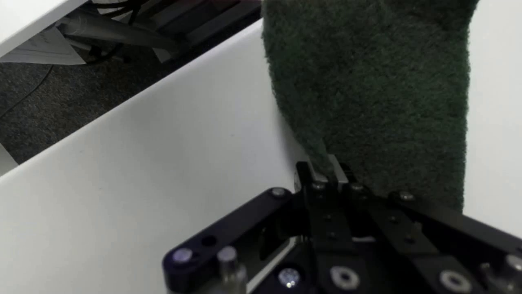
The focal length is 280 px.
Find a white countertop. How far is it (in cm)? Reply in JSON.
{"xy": [155, 154], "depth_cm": 17.0}
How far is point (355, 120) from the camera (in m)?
0.159
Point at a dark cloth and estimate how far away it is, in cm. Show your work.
Location: (375, 101)
Opposite edges: (277, 106), (467, 106)
Span in the image = 467 - 277 = 190 px
Physical span ≈ 10.4 cm
Distance from the camera = focal length · physical span / span in the image = 280 · 10.4 / 190 = 15.3 cm
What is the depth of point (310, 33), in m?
0.147
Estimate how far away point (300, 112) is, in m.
0.154
